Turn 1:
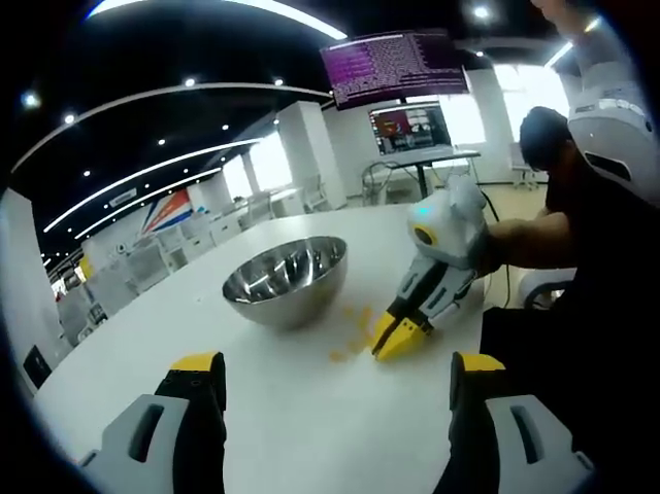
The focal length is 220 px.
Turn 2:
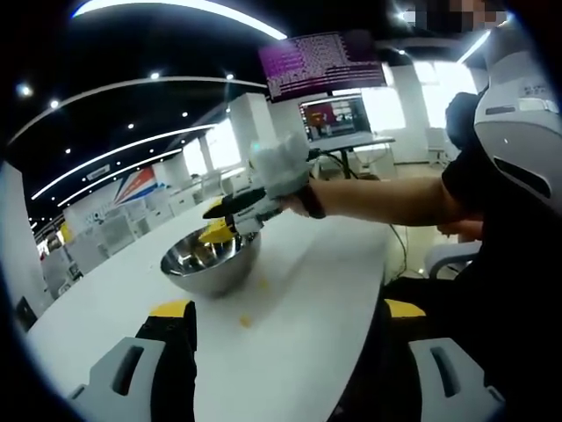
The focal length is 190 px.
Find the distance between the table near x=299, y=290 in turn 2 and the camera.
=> 275mm.
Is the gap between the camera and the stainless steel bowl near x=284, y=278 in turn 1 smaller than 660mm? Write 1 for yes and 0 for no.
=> 1
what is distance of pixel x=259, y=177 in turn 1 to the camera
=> 5084mm.
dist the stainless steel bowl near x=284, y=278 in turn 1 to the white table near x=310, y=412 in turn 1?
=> 231mm.
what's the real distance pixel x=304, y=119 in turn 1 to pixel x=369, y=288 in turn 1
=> 4472mm.
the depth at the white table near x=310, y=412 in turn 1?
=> 176mm.
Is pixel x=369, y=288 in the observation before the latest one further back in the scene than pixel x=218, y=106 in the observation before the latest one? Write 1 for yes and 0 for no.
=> 0
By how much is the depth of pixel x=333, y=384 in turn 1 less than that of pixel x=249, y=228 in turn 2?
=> 52mm.
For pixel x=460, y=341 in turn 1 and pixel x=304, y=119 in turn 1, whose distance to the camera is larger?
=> Pixel x=304, y=119 in turn 1.
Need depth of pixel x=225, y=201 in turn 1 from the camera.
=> 5485mm.
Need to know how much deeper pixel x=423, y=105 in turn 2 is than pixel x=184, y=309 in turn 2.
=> 2751mm.
